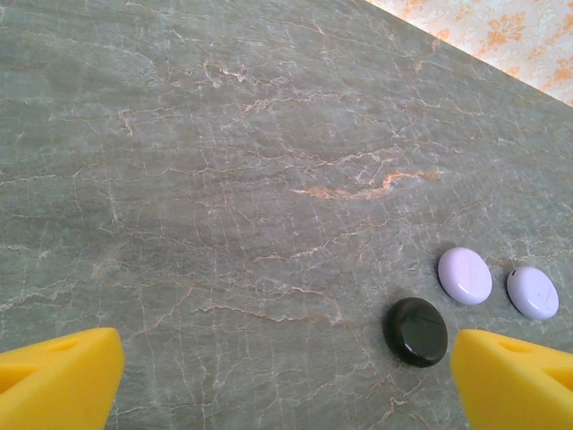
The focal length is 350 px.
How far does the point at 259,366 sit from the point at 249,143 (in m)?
0.17

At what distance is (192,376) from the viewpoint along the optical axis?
200mm

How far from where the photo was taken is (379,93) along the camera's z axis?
0.38 metres

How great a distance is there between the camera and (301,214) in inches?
10.85

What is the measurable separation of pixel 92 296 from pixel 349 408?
17.3 centimetres

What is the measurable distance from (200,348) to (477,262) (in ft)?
0.78

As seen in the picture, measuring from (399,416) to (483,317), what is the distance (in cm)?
12.7

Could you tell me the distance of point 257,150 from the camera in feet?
0.93

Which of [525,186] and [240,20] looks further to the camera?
[525,186]

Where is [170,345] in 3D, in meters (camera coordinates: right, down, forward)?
(-0.064, 0.075, 0.202)

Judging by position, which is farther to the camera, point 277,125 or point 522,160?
point 522,160

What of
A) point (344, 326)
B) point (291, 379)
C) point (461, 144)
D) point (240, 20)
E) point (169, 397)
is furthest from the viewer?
point (461, 144)

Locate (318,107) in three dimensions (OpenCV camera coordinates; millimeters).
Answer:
(34, -103, 333)

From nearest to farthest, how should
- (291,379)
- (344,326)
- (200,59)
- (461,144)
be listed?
(291,379) → (344,326) → (200,59) → (461,144)

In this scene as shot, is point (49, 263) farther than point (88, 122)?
No

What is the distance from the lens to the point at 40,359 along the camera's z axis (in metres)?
0.07

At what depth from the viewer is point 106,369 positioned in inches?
3.33

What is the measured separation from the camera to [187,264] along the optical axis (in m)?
0.23

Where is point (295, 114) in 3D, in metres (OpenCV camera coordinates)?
(0.012, -0.092, 0.318)

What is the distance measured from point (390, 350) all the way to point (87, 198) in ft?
0.76

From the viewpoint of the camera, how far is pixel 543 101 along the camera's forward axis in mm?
539

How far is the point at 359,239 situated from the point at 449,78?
11.92 inches

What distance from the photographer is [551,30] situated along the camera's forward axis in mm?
495
